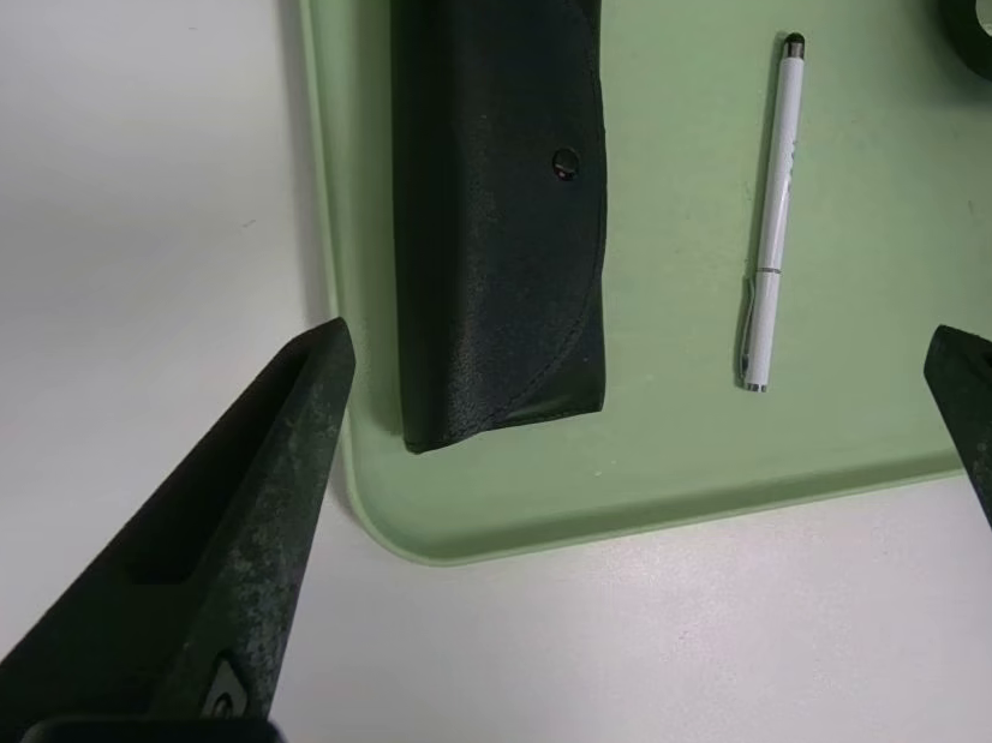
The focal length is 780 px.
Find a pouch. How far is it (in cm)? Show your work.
Location: (501, 196)
Edges: (392, 192), (606, 189)
Size in pixels = √((606 − 392)² + (192 − 189)²) = 214 px
True size ≈ 6.8 cm
Distance = focal length × true size ÷ size in pixels = 780 × 6.8 ÷ 214 = 24.8 cm
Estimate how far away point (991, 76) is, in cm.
31.7
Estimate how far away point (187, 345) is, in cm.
24.3
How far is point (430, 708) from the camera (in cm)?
27.4
